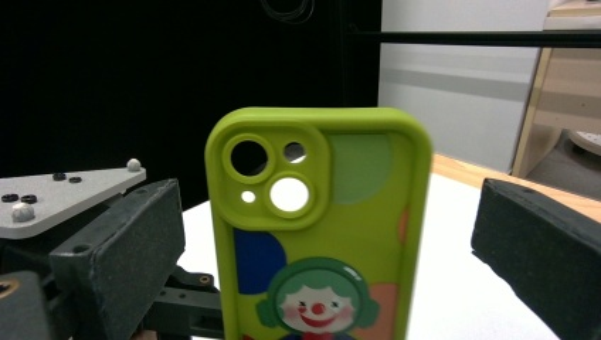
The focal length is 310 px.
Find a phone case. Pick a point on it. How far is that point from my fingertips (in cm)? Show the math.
Where the fingertips would meet: at (324, 187), depth ≈ 11.2 cm
Phone case: at (318, 227), depth ≈ 11.1 cm
Forward = object depth - fingertip depth = 11.1 - 11.2 = -0.1 cm
Right of the fingertips ≈ -0.2 cm
Down from the fingertips ≈ 1.4 cm
Total distance = sqrt(forward^2 + right^2 + down^2) = sqrt((-0.1)^2 + (-0.2)^2 + 1.4^2) = 1.4 cm
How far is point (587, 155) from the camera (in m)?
1.570
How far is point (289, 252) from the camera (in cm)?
11.4
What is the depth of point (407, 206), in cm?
10.8
